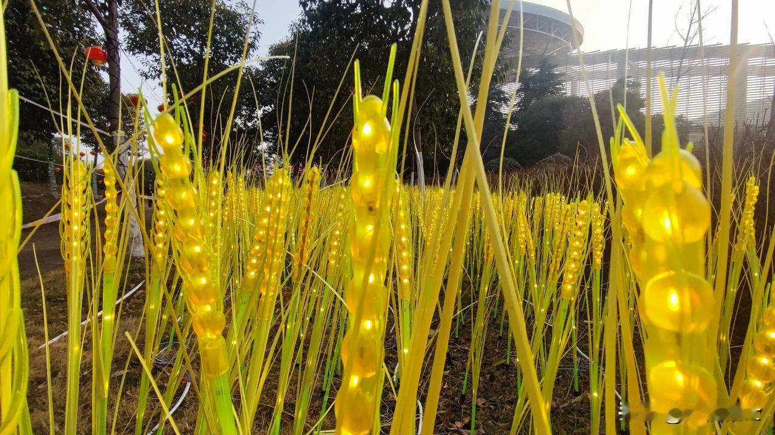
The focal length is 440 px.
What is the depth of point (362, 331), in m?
0.305
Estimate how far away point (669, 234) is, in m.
0.265
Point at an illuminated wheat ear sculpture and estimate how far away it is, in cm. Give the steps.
Location: (669, 268)
Edge pixels: (659, 79), (691, 426)
Size in the image = sqrt((691 - 659)**2 + (426 - 79)**2) = 348 px
Actual size ~ 21.0 cm
Depth = focal length * actual size / size in the image = 440 * 21.0 / 348 = 26.6 cm
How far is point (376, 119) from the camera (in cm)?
29.9
